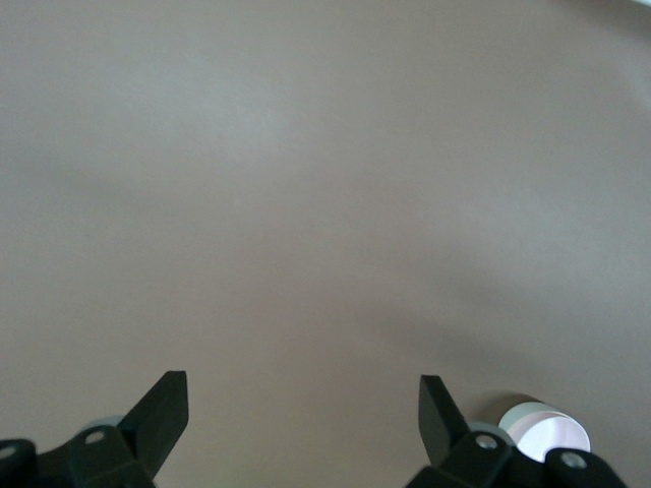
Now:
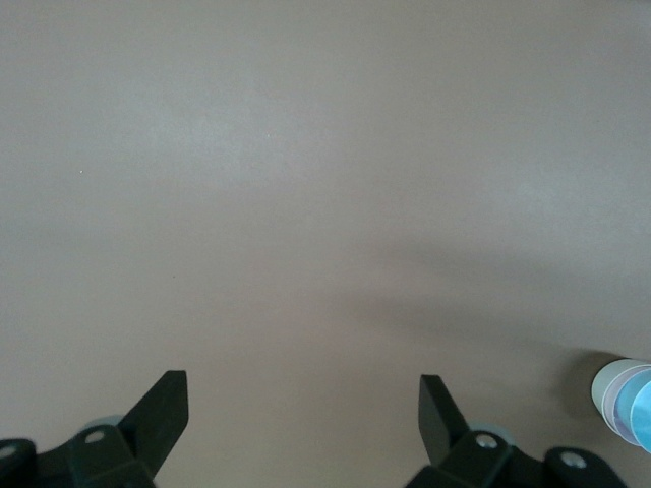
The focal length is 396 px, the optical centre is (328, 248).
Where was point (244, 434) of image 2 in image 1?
hidden
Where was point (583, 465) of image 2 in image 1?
on the gripper
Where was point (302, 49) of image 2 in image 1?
[256, 19]
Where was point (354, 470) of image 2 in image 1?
[244, 467]
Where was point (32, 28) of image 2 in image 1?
out of view
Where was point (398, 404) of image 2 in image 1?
[299, 408]
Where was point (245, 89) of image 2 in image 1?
[190, 51]
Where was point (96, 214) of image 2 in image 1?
[11, 154]
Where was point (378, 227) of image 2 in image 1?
[307, 222]
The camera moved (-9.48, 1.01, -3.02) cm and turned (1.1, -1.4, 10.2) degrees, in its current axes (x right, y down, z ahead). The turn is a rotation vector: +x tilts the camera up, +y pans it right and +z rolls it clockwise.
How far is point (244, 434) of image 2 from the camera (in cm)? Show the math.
In image 1: hidden, so can't triangulate
Depth: about 63.6 cm
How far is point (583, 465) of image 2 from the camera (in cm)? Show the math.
In image 1: it moves with the camera, so can't triangulate
Depth: about 9.3 cm
